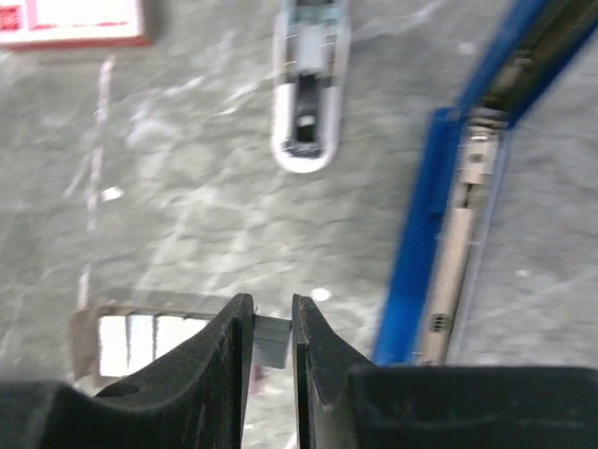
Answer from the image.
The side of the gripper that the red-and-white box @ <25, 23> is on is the left.
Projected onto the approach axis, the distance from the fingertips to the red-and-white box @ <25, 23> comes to 0.119 meters.
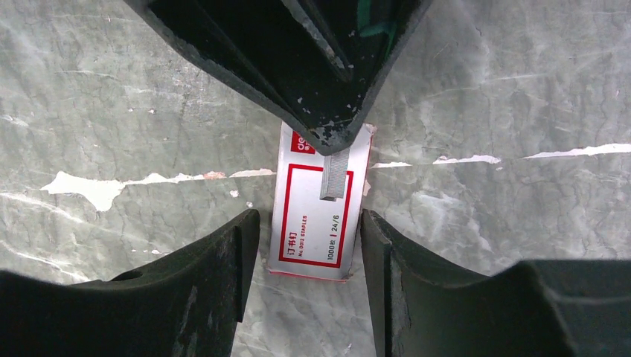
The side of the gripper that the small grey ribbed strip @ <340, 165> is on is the right.
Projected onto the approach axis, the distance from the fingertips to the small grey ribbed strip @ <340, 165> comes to 0.007 meters.
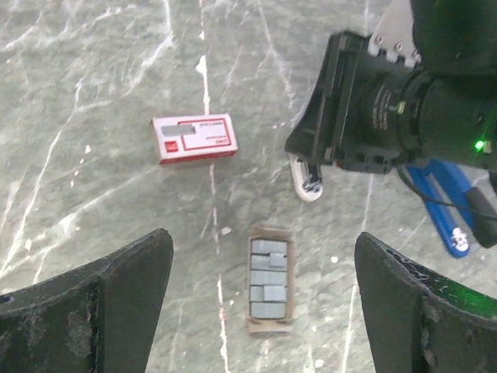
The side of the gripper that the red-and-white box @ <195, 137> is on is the left.
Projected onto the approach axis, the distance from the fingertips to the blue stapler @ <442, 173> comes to 0.198 meters.
